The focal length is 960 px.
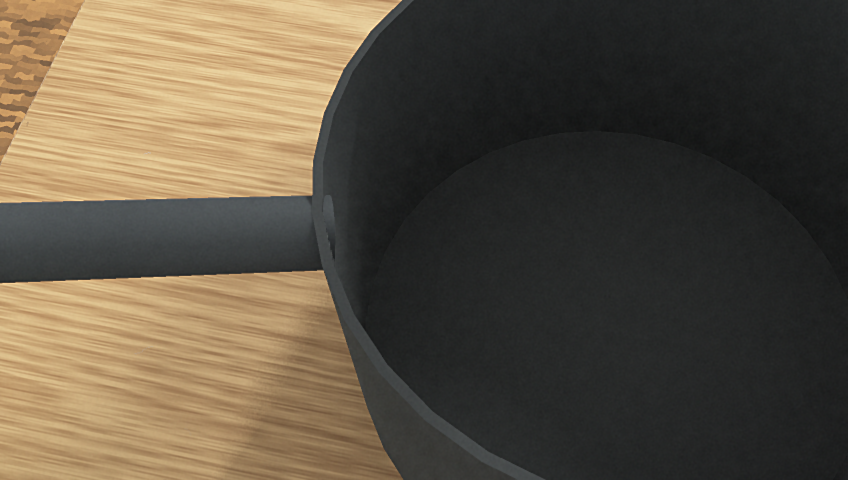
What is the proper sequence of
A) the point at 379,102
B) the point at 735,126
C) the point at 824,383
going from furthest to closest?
the point at 735,126 → the point at 824,383 → the point at 379,102

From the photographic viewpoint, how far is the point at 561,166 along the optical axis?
407 millimetres

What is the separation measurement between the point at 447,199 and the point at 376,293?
5.2cm

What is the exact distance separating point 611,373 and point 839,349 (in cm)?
8.7

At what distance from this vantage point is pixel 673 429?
34.8 cm

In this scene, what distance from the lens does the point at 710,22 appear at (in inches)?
13.74

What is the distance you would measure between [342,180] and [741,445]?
17.2 centimetres

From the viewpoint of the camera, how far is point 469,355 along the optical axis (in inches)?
14.38

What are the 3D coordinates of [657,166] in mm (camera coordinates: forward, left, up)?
(405, -99, 31)

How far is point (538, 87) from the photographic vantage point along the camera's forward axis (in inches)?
15.17

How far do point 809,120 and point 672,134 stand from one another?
0.210 ft

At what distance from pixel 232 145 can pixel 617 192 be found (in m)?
0.17

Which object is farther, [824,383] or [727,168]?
[727,168]

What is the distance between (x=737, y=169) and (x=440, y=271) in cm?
13.3

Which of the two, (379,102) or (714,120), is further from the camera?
(714,120)

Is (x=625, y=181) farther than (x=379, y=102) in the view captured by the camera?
Yes

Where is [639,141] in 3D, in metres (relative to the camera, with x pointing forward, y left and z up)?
(0.412, -0.093, 0.042)

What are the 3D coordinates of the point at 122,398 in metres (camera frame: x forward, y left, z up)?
(0.366, 0.115, -0.060)

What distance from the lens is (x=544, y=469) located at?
0.34 m

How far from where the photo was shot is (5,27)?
1.39 metres

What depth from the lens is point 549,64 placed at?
375 millimetres

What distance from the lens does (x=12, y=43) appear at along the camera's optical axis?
1.37 m

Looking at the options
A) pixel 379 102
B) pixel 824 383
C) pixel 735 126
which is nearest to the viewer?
pixel 379 102
